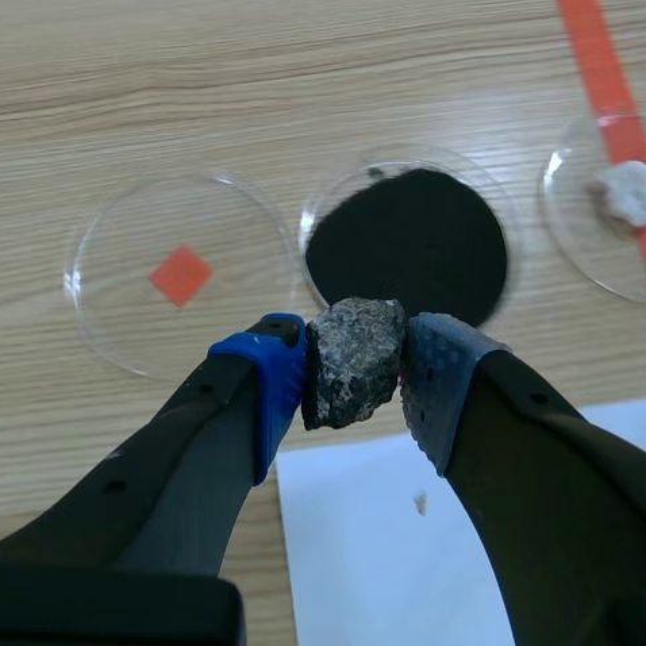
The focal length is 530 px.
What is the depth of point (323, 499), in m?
0.192
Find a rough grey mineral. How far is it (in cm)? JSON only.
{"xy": [357, 346], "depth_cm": 13.1}
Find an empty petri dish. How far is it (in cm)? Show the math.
Location: (184, 275)
Edges: (83, 333), (271, 206)
Span in pixels = √((271 − 83)² + (333 − 206)²) = 227 px
True span ≈ 9.2 cm
Depth = focal length × true span ÷ span in pixels = 530 × 9.2 ÷ 227 = 21.5 cm
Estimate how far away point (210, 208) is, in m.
0.224
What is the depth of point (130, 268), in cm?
21.7
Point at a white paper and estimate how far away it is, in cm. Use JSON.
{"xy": [399, 539], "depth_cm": 18.8}
